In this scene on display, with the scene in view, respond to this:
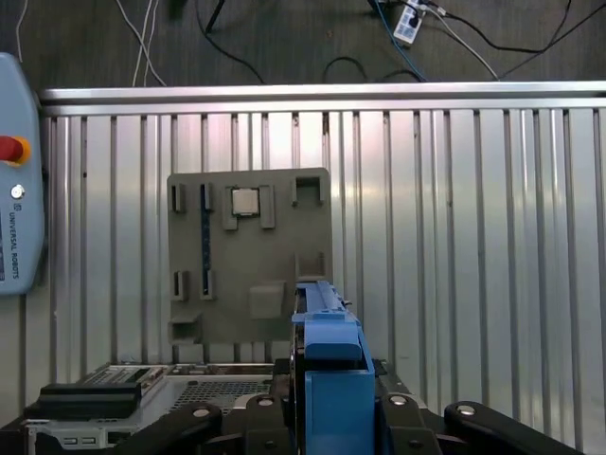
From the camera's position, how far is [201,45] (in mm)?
1346

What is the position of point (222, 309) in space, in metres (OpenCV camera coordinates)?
(-0.099, 0.098, 0.475)

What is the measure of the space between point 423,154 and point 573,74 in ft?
4.281

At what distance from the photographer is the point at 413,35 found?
1.331 m

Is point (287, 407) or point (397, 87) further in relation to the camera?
point (397, 87)

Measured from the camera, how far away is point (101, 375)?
0.427 metres

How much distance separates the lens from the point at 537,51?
1.368 meters

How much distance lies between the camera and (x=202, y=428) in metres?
0.101

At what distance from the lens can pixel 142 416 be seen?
32.6cm

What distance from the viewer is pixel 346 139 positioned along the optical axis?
1.617 feet

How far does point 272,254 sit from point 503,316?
0.311 meters

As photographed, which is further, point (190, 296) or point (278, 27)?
point (278, 27)

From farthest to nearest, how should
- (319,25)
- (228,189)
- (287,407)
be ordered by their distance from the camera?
(319,25) > (228,189) > (287,407)

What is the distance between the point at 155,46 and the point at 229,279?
3.993 feet

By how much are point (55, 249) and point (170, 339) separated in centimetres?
20.2

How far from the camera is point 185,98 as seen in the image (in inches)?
19.48

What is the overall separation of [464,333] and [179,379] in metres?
0.356

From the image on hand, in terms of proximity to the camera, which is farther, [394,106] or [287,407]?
[394,106]

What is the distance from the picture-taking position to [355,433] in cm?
11.4

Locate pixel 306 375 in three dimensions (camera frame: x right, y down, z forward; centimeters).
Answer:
(0.2, 4.5, 11.8)

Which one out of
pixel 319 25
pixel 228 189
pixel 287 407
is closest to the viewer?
pixel 287 407

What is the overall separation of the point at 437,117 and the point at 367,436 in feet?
1.526

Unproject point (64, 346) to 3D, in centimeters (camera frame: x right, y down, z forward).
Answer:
(-30.5, 14.9, 48.1)
